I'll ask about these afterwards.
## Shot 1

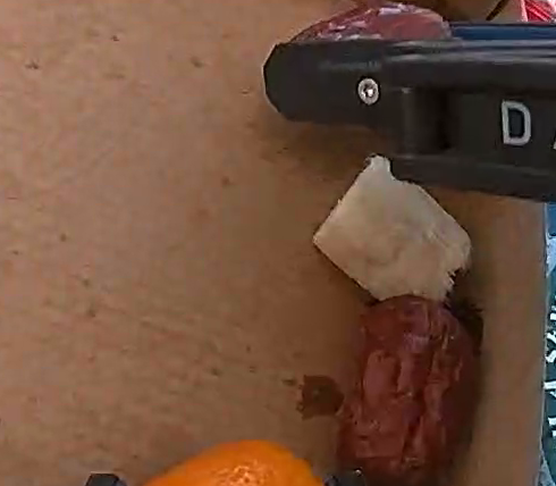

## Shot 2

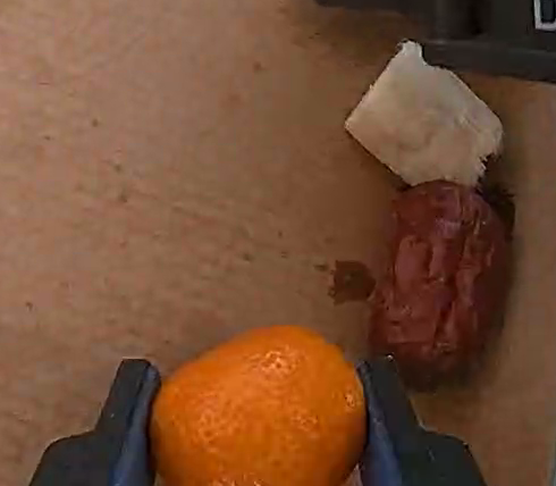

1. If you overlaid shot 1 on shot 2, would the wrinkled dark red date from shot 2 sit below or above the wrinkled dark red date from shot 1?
above
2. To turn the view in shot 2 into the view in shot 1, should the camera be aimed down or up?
up
